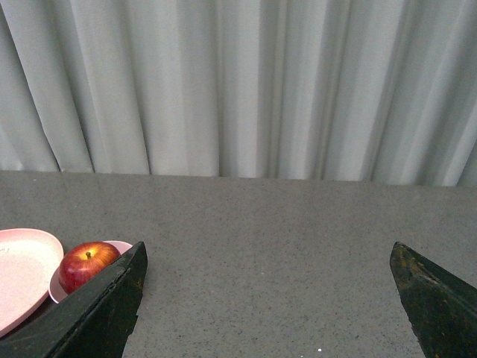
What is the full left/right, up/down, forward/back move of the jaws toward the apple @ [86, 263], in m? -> Left: 0.205 metres, down: 0.209 metres and forward: 0.199 metres
